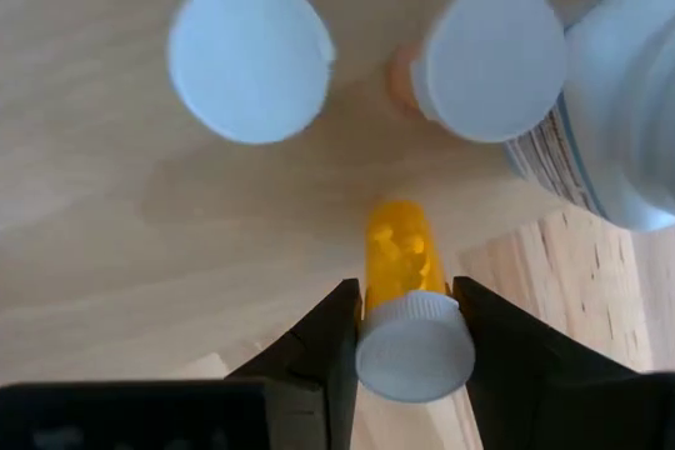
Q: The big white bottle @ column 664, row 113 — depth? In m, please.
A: About 0.061 meters.
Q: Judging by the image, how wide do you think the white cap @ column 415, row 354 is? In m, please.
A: About 0.023 meters.
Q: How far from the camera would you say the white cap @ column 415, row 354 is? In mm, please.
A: About 81 millimeters.
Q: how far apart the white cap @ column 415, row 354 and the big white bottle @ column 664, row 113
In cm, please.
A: About 5.9 centimeters.
